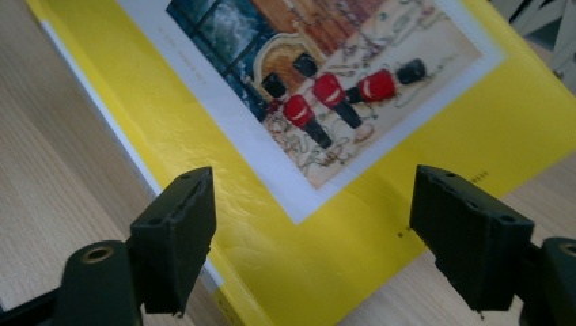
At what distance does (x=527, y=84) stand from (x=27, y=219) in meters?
0.218

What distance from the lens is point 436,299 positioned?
0.152 meters

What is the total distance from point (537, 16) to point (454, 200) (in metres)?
0.266

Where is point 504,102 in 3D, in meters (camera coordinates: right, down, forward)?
(0.083, -0.023, 0.112)

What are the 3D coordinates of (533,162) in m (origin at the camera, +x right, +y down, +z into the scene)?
(0.093, 0.000, 0.111)

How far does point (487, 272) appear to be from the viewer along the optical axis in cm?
6.3

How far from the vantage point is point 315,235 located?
12.1cm

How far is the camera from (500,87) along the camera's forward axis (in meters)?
0.112

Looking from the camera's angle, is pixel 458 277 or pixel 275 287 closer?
pixel 458 277

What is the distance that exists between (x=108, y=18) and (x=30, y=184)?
90mm

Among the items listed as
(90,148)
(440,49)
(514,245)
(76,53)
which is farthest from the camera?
(90,148)

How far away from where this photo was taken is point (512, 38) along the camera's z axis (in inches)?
4.35

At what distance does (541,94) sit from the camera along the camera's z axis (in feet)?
0.360

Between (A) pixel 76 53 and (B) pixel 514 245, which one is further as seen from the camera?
(A) pixel 76 53

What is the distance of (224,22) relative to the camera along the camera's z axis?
12.5 centimetres

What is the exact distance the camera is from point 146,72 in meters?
0.134

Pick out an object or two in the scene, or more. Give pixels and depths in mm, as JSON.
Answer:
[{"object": "yellow cover", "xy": [408, 136], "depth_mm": 118}]
